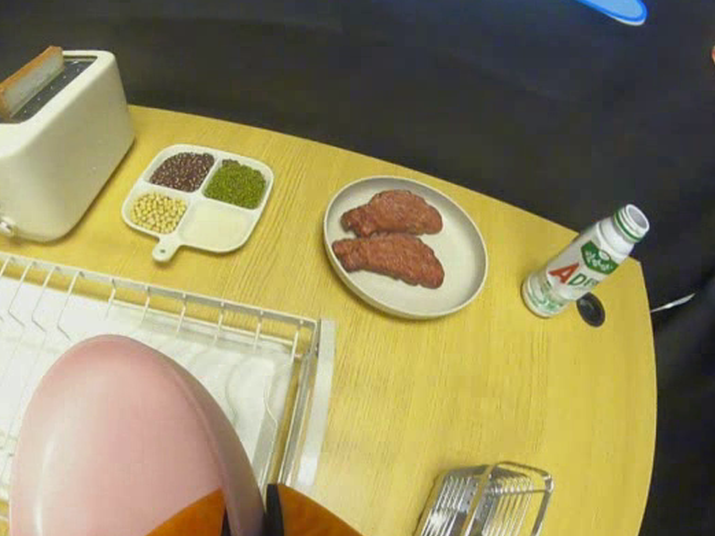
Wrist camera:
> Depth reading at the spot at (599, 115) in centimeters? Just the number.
49
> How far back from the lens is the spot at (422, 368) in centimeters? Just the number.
44
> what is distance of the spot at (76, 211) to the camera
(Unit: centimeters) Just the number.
41
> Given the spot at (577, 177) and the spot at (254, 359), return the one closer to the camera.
spot at (254, 359)
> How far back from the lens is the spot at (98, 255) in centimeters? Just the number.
42
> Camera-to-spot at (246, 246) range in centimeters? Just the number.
47
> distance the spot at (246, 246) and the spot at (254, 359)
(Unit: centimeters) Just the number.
15
